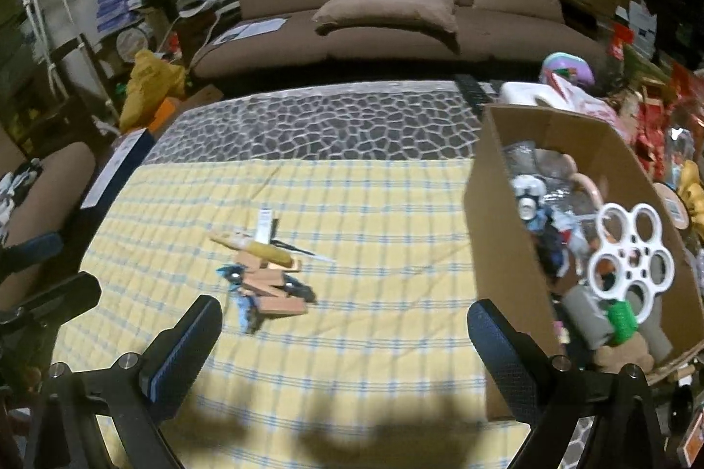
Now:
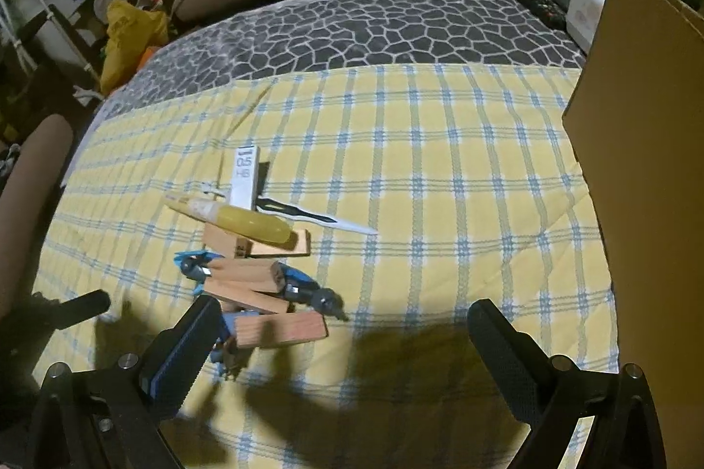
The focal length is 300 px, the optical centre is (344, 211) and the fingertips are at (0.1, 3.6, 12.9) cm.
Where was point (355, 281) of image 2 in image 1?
[322, 285]
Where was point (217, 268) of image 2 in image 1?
[250, 273]
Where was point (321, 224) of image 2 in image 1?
[306, 255]
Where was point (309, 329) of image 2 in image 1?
[297, 306]
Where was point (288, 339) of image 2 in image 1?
[286, 310]
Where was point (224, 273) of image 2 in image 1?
[255, 275]
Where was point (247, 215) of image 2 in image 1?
[268, 247]
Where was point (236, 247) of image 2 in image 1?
[260, 263]
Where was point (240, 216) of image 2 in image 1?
[263, 248]
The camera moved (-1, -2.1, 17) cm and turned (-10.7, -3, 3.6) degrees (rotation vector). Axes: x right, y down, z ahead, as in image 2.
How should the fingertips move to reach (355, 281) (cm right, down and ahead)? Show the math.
In image 1: (322, 285)
Lens distortion: small
Corrected for the turn = (322, 285) rotated by (10.7, 3, -3.6) degrees = (341, 228)
Parallax in y = 228 - 281 = -53 px
Pixels from centre = 228 - 211 = 17 px
Depth = (focal length * move down - pixels from centre * move ahead) / parallax = (300 * (-2.1) - 17 * 17) / (-53) = (-630 - 289) / (-53) = -919 / (-53) = 17.3 cm
Right of the camera = (x - centre x) * depth / focal length = (355 - 344) * 17.3 / 300 = 0.6 cm
Down from the camera = (y - centre y) * depth / focal length = (281 - 211) * 17.3 / 300 = 4.0 cm
Offset = (right, down, depth) - fingertips = (0.6, 4.0, 17.3) - (0.1, 3.6, 12.9) = (0.5, 0.4, 4.4) cm
Between the fingers? no
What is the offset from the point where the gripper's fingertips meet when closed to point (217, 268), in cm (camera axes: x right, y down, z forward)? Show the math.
In image 1: (250, 273)
Lens distortion: small
Corrected for the turn = (250, 273) rotated by (10.7, 3, -3.6) degrees = (271, 221)
Parallax in x = 271 - 217 = 54 px
Pixels from centre = 271 - 344 = -73 px
Depth = (focal length * move right - pixels from centre * move ahead) / parallax = (300 * (-1) - (-73) * 17) / 54 = (-300 - (-1241)) / 54 = 941 / 54 = 17.4 cm
Right of the camera: about -8.0 cm
Down from the camera: about 3.6 cm
Offset = (right, down, depth) - fingertips = (-8.0, 3.6, 17.4) - (0.1, 3.6, 12.9) = (-8.1, 0.0, 4.5) cm
Between the fingers? no
